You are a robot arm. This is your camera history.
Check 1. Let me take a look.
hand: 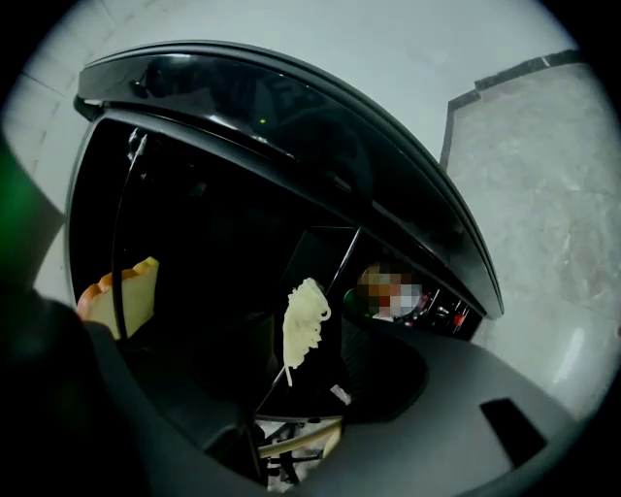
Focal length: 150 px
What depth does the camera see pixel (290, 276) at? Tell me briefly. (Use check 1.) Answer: Approximately 32.1 cm.
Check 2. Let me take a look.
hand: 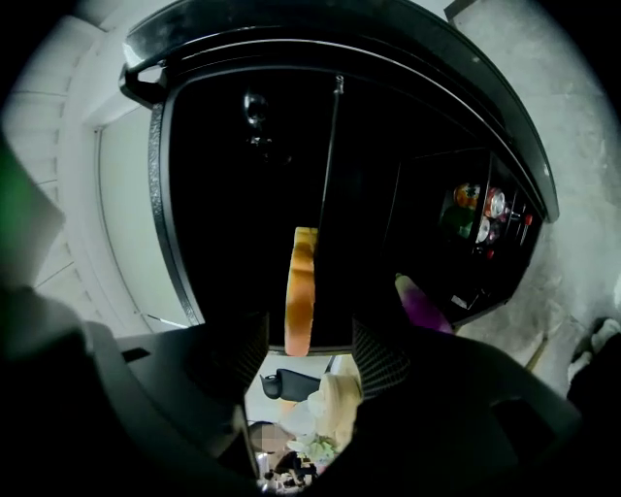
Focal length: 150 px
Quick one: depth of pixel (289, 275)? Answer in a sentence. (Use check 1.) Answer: It's about 32.1 cm away.
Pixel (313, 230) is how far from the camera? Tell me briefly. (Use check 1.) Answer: About 31.0 cm.
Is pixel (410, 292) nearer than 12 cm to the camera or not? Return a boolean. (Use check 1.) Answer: false
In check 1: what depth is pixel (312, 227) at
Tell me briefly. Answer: 30.9 cm.
